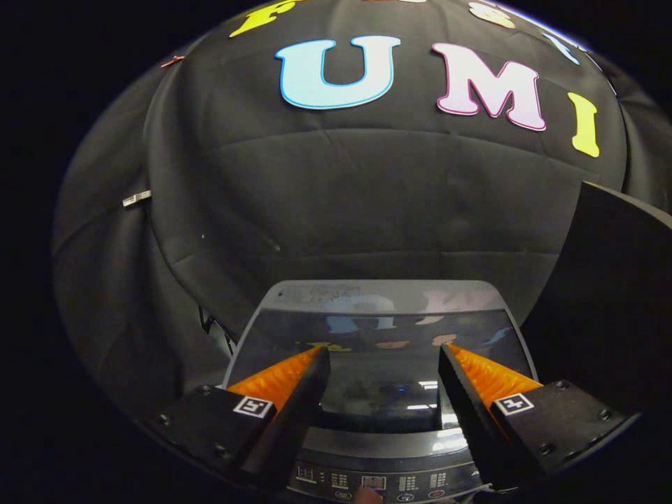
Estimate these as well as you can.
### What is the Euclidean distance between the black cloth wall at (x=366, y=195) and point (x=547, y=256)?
That's roughly 553 mm.

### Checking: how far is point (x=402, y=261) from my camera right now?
It's about 499 mm away.

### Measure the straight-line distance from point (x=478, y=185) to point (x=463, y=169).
Roughly 54 mm in a straight line.

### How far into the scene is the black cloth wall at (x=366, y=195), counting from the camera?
433 mm from the camera.

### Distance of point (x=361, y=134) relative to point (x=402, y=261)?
That's roughly 321 mm.

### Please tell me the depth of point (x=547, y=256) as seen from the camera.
That's 445 mm.

